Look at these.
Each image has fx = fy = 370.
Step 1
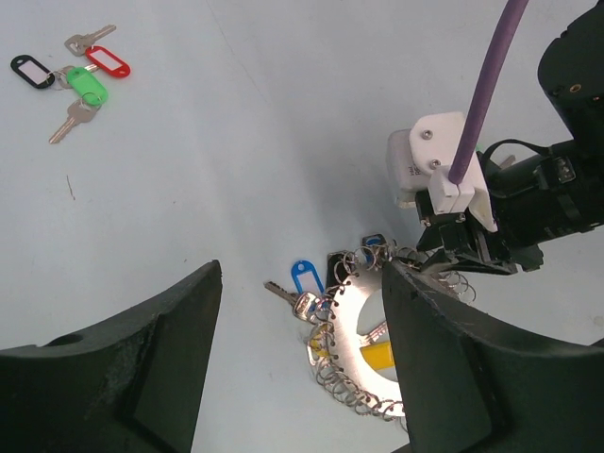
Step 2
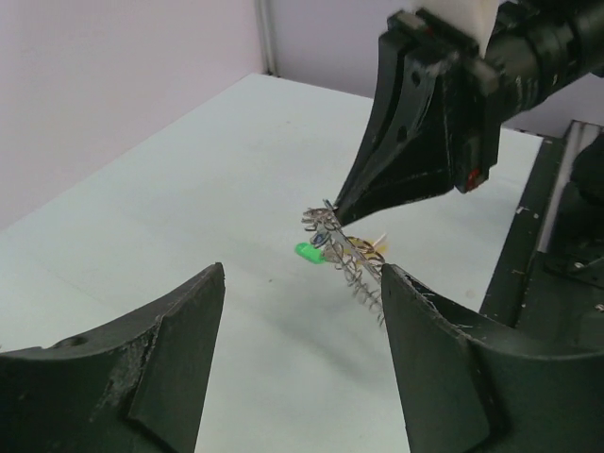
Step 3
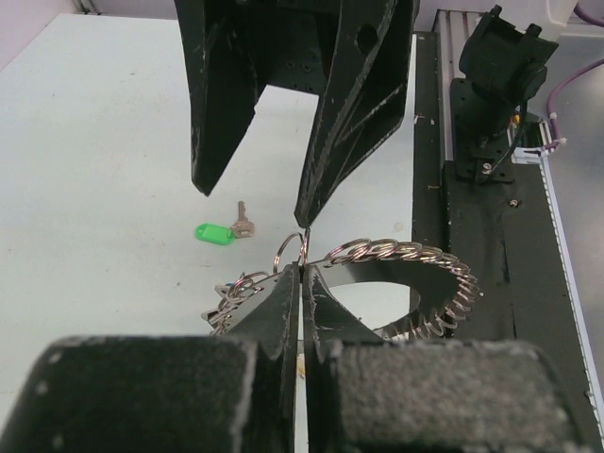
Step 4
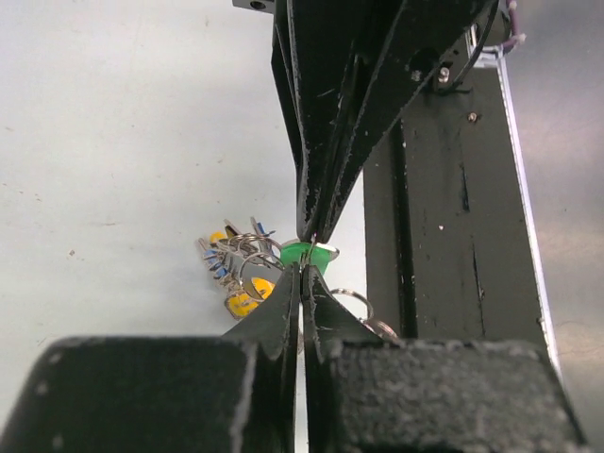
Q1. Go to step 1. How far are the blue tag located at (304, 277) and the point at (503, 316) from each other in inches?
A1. 7.9 inches

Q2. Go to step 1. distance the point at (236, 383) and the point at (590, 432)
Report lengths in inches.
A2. 11.4 inches

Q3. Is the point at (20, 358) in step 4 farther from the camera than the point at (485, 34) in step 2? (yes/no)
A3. yes

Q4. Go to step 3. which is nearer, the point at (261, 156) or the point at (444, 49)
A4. the point at (261, 156)

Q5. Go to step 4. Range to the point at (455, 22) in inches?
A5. 3.4 inches

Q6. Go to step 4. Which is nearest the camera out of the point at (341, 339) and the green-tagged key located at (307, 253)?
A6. the point at (341, 339)

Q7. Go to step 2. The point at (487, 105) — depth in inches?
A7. 7.2 inches

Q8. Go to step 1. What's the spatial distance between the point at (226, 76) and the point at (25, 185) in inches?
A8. 8.4 inches

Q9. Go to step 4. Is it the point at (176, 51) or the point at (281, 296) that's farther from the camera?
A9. the point at (176, 51)

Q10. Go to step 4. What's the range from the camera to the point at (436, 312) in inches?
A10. 12.7 inches

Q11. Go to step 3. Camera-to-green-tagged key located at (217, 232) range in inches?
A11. 17.0 inches

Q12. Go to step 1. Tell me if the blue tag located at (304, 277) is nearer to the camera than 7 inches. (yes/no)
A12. no

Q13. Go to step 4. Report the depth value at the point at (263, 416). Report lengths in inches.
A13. 1.9 inches

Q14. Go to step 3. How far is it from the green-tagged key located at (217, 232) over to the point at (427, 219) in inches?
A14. 9.9 inches

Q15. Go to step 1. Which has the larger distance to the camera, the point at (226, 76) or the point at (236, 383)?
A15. the point at (226, 76)

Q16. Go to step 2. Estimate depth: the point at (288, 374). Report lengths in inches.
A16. 15.9 inches

